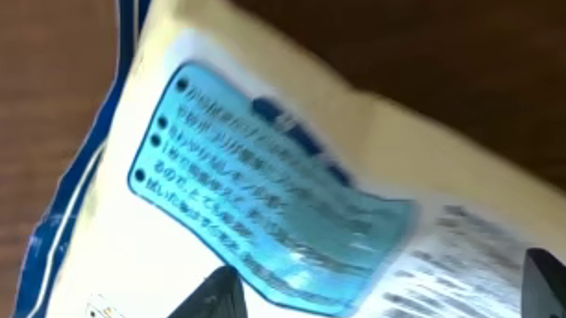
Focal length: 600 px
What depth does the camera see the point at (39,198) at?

20.4 cm

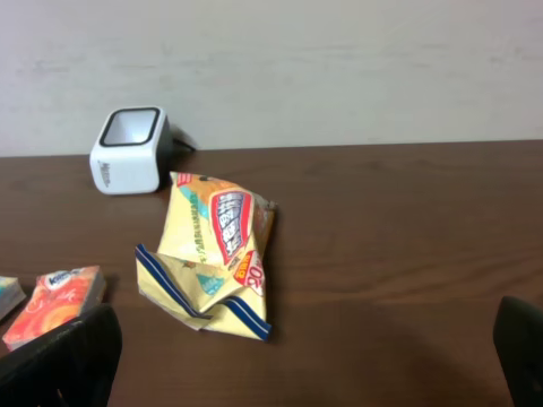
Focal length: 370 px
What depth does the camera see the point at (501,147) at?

54.6 cm

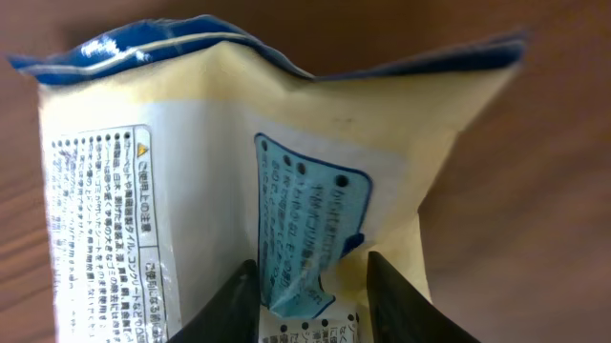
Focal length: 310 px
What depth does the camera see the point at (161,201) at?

9.8 cm

